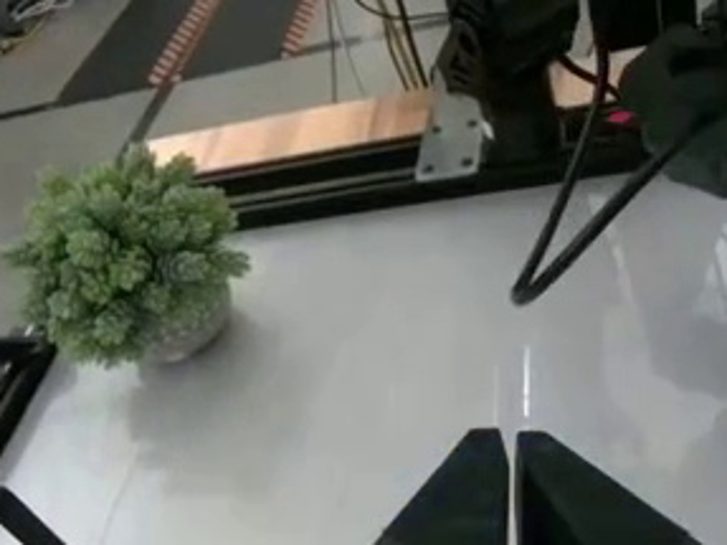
Between the spot at <284, 62> and the spot at <297, 462>, the one closer to the camera is the spot at <297, 462>.
The z-distance from the camera to the spot at <697, 135> is 36.4 centimetres.
The image puts the spot at <474, 257> at a depth of 59.7 centimetres.
The distance of the spot at <474, 257> from the spot at <697, 135> is about 24.9 centimetres.
distance from the spot at <16, 31> to the spot at <297, 462> is roughly 407.6 centimetres
The camera depth at the spot at <290, 158> is 73.8 centimetres.
